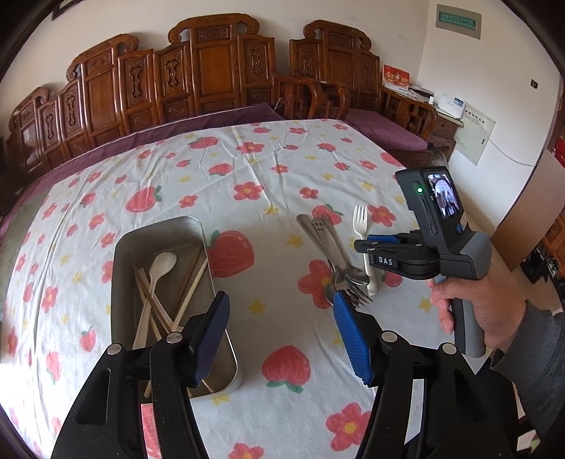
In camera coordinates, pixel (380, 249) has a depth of 22 cm.
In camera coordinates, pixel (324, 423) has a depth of 16 cm.
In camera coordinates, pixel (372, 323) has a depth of 9 cm.
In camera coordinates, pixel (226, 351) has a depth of 21 cm.
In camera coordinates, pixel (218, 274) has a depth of 27 cm.
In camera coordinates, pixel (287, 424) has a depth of 16 cm.
